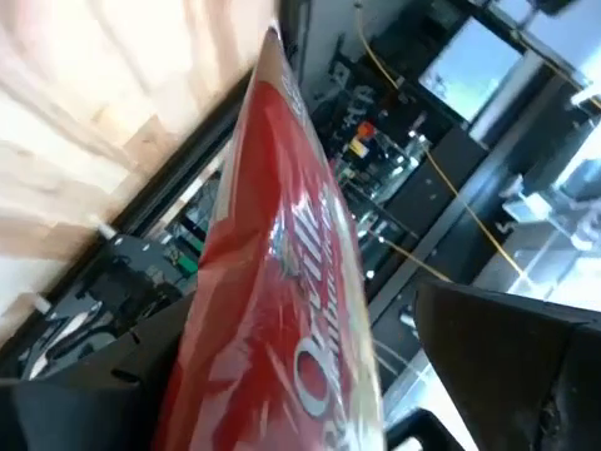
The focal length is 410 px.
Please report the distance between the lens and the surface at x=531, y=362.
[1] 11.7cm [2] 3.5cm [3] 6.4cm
[3]
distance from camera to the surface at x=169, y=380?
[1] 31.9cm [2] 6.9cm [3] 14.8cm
[2]
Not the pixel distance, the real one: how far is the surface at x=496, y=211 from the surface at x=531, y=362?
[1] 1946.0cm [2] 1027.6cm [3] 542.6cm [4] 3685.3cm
[3]
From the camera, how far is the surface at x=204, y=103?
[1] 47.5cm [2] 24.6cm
[1]
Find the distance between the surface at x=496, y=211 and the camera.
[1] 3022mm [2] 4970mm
[2]
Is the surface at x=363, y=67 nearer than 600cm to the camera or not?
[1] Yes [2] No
[1]
